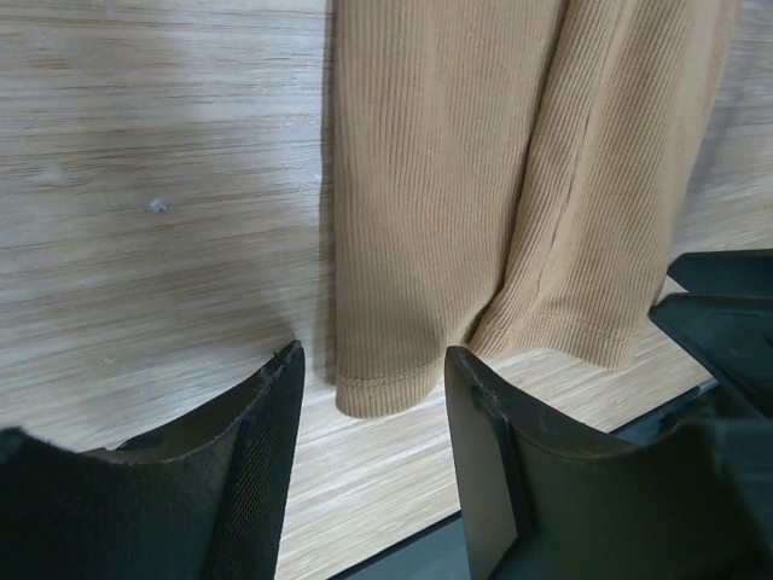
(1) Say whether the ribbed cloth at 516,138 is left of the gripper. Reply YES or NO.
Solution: NO
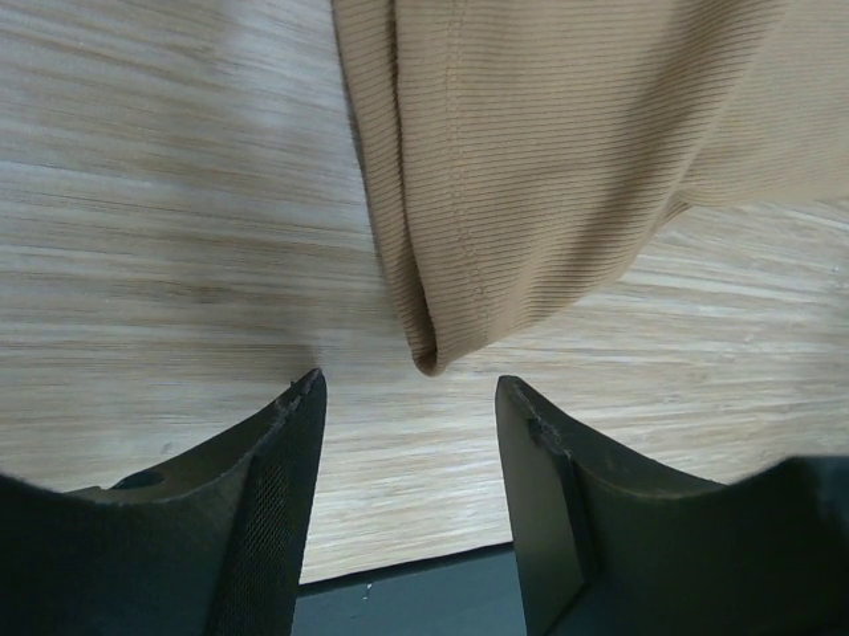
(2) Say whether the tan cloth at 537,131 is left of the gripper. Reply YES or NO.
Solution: NO
